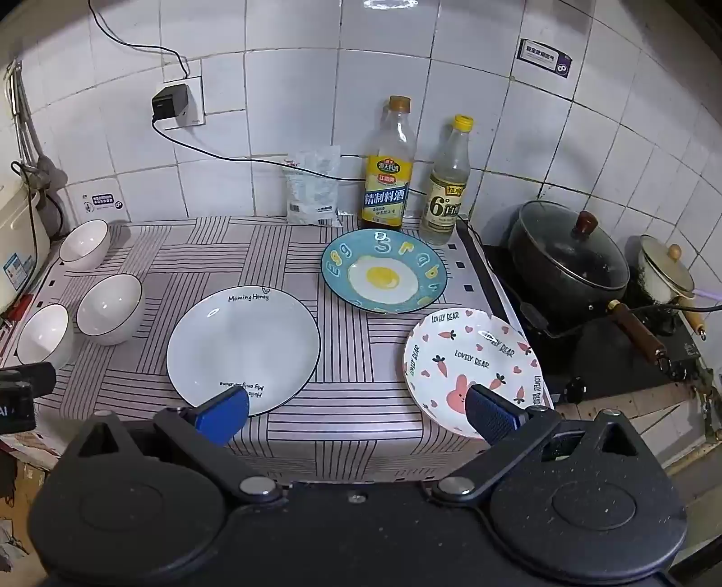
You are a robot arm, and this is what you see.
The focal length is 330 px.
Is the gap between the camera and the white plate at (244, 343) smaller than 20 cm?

no

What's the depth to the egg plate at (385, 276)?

53.0 cm

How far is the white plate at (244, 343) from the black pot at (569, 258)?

51.4 cm

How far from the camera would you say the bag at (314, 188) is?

55.2 cm

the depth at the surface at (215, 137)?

50.4 cm

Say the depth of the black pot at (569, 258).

46.5 cm

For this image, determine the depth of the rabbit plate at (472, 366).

42.3 cm

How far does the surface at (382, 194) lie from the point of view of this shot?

54.2 cm

